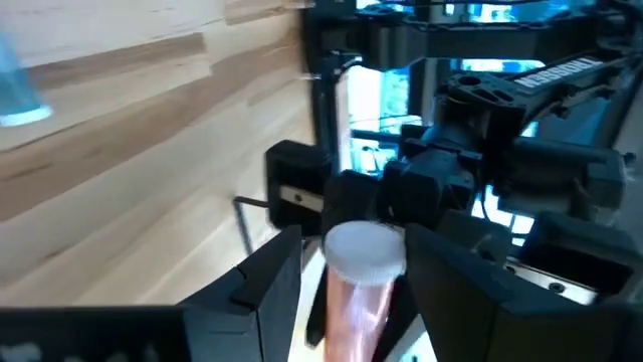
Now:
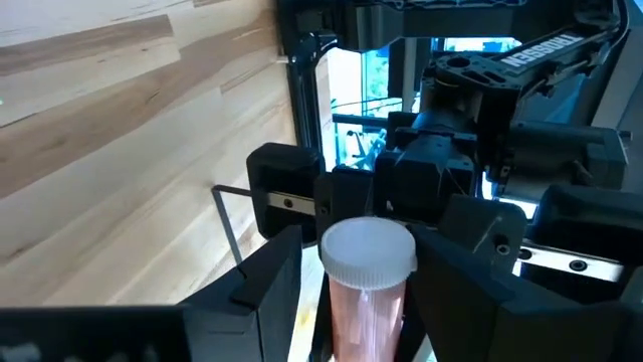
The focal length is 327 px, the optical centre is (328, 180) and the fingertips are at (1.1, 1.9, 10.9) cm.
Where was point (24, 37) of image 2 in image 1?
[73, 53]
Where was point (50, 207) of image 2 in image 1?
[81, 214]
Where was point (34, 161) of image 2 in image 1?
[70, 170]
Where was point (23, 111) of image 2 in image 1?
[65, 122]
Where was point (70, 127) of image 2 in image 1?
[106, 138]
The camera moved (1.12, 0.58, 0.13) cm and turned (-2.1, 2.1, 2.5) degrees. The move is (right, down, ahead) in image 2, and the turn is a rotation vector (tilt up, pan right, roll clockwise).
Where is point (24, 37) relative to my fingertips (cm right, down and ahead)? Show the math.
Match in image 1: (73, 53)
Lens distortion: small
Corrected for the turn = (73, 53) rotated by (2.1, -2.1, -2.5) degrees = (43, 47)
Disparity in x = 43 - 24 = 19 px
Pixels from centre = 43 - 328 = -285 px
Depth = (focal length · move right - pixels from centre · move ahead) / disparity = (327 · 1.12 - (-285) · 0.13) / 19 = (366.24 - (-37.05)) / 19 = 403.29 / 19 = 21.2 cm
Right of the camera ≈ -20.0 cm
Down from the camera ≈ -9.4 cm
From the fingertips = (right, down, depth) - fingertips = (-20.0, -9.4, 21.2) - (1.1, 1.9, 10.9) = (-21.1, -11.3, 10.3) cm
Would the fingertips close on that exact spot? no
